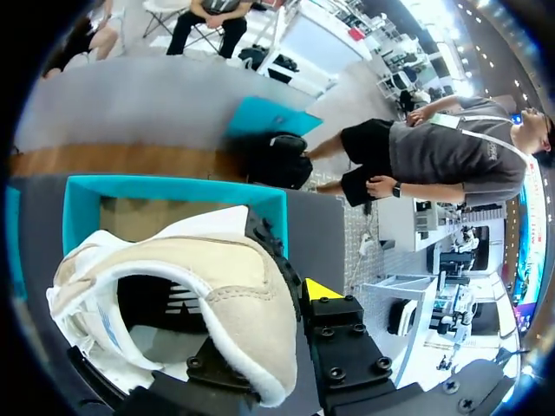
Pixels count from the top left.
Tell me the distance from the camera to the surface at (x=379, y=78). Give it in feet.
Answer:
10.9
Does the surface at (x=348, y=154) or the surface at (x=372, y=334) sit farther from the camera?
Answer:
surface at (x=372, y=334)
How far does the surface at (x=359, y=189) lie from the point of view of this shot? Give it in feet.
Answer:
2.9
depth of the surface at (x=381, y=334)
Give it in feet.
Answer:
6.7
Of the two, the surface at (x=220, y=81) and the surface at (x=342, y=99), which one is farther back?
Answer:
surface at (x=342, y=99)
